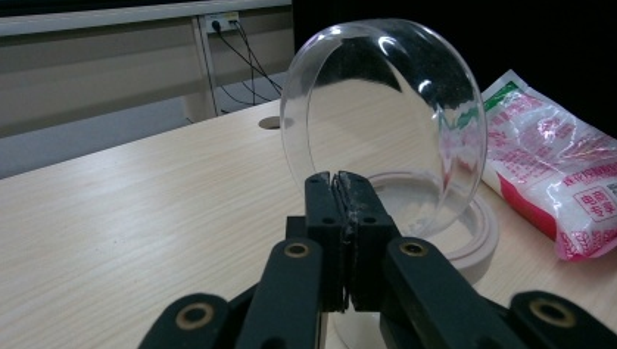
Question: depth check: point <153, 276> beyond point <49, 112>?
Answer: no

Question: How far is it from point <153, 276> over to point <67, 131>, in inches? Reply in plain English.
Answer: 70.4 inches

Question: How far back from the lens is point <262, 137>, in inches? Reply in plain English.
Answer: 17.4 inches.

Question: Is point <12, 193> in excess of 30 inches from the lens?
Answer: no

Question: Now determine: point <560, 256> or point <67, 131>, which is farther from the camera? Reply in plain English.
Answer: It would be point <67, 131>.

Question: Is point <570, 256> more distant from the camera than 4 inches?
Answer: yes

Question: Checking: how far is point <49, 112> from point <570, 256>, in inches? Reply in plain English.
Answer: Around 61.7 inches.

